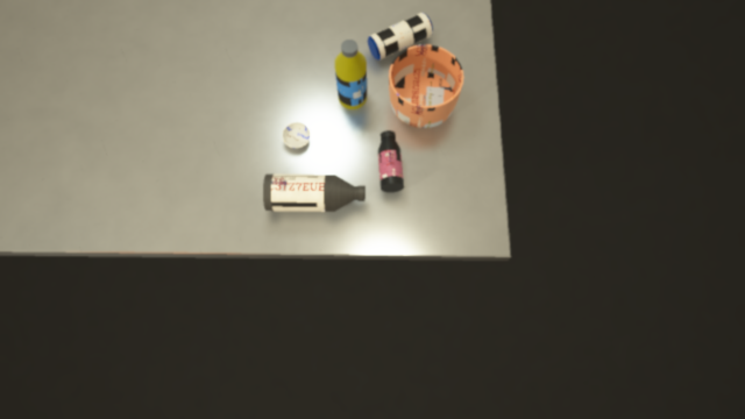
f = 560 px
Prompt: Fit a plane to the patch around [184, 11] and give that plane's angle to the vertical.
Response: 90°

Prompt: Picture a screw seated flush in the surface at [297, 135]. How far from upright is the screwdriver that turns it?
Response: 1°

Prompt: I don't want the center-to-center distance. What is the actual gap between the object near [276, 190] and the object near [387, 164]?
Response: 29 millimeters

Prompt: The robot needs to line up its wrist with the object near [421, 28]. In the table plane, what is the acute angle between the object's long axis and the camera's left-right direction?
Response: 29°

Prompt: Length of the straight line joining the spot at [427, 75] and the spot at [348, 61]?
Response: 220 millimeters

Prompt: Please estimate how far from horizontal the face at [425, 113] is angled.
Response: 89°

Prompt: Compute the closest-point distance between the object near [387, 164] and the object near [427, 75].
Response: 40 millimeters

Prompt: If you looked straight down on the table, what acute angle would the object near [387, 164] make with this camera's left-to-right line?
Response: 86°

